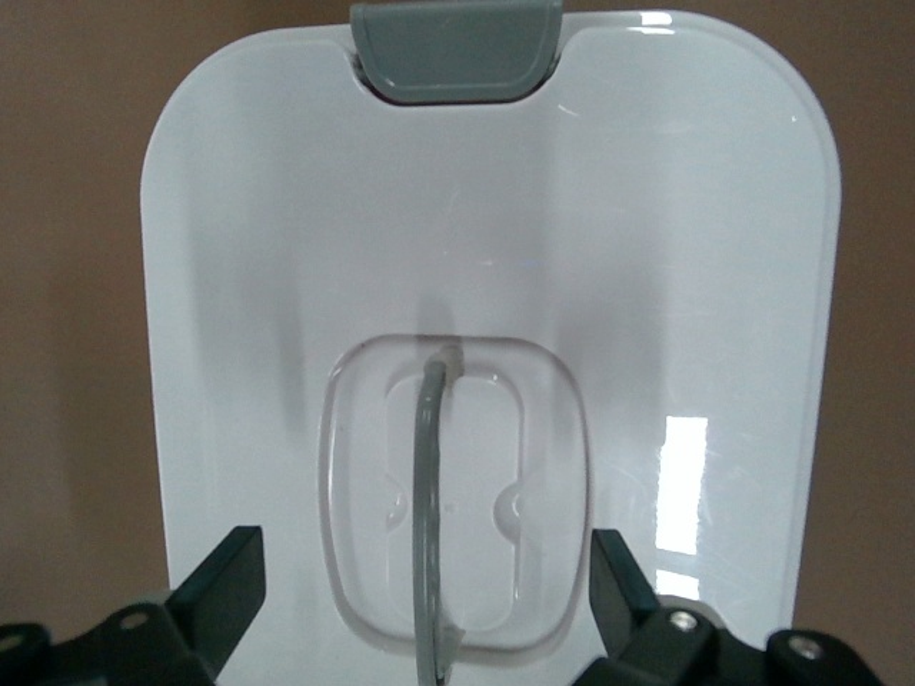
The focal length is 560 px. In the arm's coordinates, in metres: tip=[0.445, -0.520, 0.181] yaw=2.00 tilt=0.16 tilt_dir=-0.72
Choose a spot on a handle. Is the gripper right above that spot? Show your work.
Handle: pixel (429, 502)
Going straight down, the gripper lands at: (432, 544)
Error right in the image ≈ -0.001 m
Error up in the image ≈ 0.012 m
Image right, in the arm's axes = (cos(yaw), sin(yaw)) = (cos(2.00), sin(2.00)) = (-0.416, 0.909)
Image up, in the arm's axes = (-sin(yaw), cos(yaw)) = (-0.909, -0.416)
Move = error right × image right + error up × image up = -0.001 × (-0.416, 0.909) + 0.012 × (-0.909, -0.416) = (-0.010, -0.006) m
Goal = tip + move = (0.445, -0.520) + (-0.010, -0.006) = (0.435, -0.526) m
Distance to move = √((-0.010)² + (-0.006)²) = 0.012 m
Lined up (within 0.02 m)? 0.012 < 0.02, so yes
